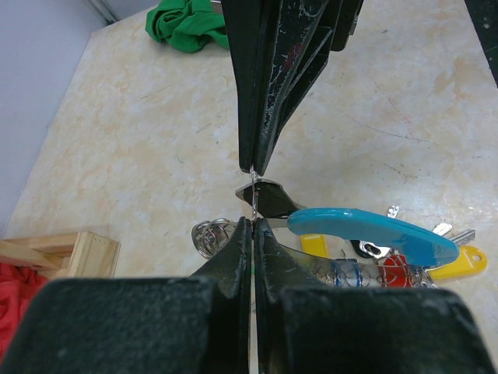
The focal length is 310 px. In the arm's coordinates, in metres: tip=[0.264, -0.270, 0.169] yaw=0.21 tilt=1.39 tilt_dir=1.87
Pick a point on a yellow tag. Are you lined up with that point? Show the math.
Yellow tag: pixel (313, 243)
Where the gripper would land if lowered straight down: (334, 283)
Offset right in the image ≈ -0.013 m
Offset up in the image ≈ 0.038 m
Image right, in the arm's axes = (cos(yaw), sin(yaw)) = (cos(0.21), sin(0.21)) = (0.978, 0.208)
Image up, in the arm's axes = (-sin(yaw), cos(yaw)) = (-0.208, 0.978)
Move = offset right × image right + offset up × image up = -0.013 × (0.978, 0.208) + 0.038 × (-0.208, 0.978) = (-0.021, 0.034) m
Goal = tip + move = (0.264, -0.270) + (-0.021, 0.034) = (0.243, -0.236) m
Length of the move = √((-0.021)² + 0.034²) = 0.040 m
Lined up (within 0.02 m)? 0.040 ≥ 0.02, so no
